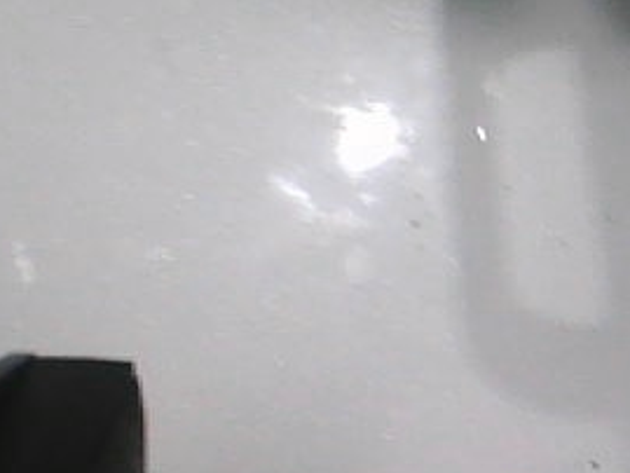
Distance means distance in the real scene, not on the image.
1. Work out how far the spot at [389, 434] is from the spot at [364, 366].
2.1 centimeters
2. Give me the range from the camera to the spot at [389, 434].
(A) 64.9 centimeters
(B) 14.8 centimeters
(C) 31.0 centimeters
(C) 31.0 centimeters
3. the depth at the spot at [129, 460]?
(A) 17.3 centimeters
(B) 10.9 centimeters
(B) 10.9 centimeters
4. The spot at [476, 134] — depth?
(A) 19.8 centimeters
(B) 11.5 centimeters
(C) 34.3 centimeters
(C) 34.3 centimeters
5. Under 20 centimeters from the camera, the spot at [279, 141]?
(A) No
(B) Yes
(A) No
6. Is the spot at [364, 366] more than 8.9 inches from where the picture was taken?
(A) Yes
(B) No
(A) Yes
